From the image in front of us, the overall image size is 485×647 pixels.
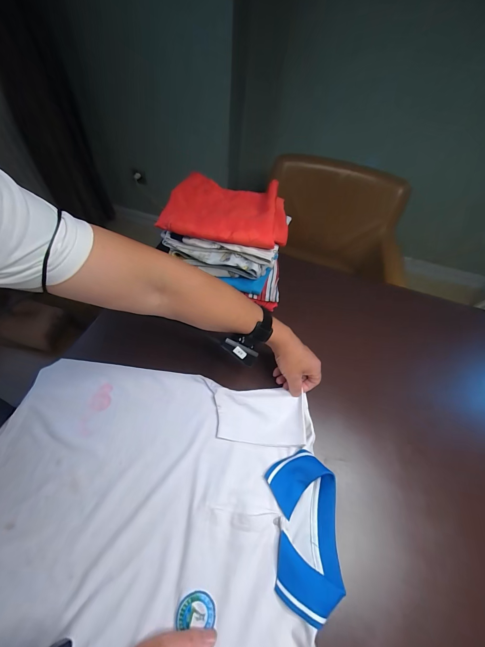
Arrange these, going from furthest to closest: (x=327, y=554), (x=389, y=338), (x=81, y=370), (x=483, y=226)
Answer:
(x=483, y=226) → (x=389, y=338) → (x=81, y=370) → (x=327, y=554)

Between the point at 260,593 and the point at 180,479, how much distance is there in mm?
191

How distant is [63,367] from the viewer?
56.0cm

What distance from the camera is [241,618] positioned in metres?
0.368

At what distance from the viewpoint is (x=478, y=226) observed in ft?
5.106

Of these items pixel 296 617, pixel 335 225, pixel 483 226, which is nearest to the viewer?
pixel 296 617

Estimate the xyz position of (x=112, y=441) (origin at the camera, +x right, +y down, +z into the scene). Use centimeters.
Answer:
(-23.3, 21.2, 48.1)

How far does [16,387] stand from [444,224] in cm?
218.6

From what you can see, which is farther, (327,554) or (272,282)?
(272,282)

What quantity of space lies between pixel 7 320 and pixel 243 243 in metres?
0.854

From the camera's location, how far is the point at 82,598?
14.40 inches

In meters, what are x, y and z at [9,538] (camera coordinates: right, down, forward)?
(-0.347, 0.320, 0.399)

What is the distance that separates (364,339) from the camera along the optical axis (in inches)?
30.37

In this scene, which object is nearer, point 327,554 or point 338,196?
point 327,554

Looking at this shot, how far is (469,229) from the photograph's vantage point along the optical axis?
1.585 meters

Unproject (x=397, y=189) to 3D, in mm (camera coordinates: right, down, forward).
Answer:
(624, -541, 1083)

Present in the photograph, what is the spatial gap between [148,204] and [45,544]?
177.6 cm

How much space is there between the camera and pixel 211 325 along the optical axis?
0.427m

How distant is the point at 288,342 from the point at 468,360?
1.947 feet

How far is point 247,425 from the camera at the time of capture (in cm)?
51.5

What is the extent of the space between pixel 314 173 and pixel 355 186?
0.182 m

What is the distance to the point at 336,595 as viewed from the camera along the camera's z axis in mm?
381
